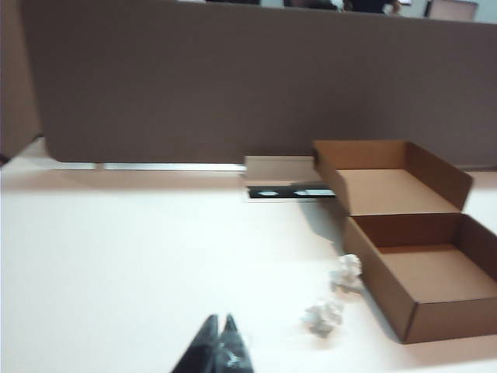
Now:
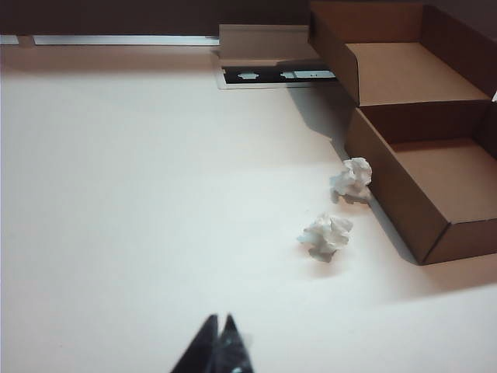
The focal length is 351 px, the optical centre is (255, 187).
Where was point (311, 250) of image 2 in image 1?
[311, 328]
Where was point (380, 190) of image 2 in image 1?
[369, 282]
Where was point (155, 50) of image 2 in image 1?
[195, 173]
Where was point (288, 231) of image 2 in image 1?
[293, 312]
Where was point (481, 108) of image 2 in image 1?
[456, 219]
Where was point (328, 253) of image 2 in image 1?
[325, 331]
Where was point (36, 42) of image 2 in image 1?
[107, 167]
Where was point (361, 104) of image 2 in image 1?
[352, 214]
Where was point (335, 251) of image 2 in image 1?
[331, 329]
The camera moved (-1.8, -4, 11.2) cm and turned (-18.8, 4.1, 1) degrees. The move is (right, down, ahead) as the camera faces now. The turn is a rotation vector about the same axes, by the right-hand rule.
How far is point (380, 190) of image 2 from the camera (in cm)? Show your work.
In image 1: (369, 282)
Lens distortion: small
With the camera's turn undone = (369, 282) rotated by (18.8, -4.1, -1) degrees = (339, 162)
Shift in x = 339 − 380 = -41 px
Pixels from centre = 339 − 255 = 84 px
Depth = (focal length × move right − pixels from centre × move ahead) ÷ shift = (351 × (-1.8) − 84 × 11.2) ÷ (-41) = (-631.8 − 940.8) ÷ (-41) = -1572.6 ÷ (-41) = 38.4 cm
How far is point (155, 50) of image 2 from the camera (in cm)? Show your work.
In image 1: (195, 173)
Lens distortion: small
With the camera's turn undone = (195, 173) rotated by (18.8, -4.1, -1) degrees = (162, 52)
Shift in x = 162 − 155 = 7 px, too small to triangulate
Depth by eye ≈ 61.7 cm
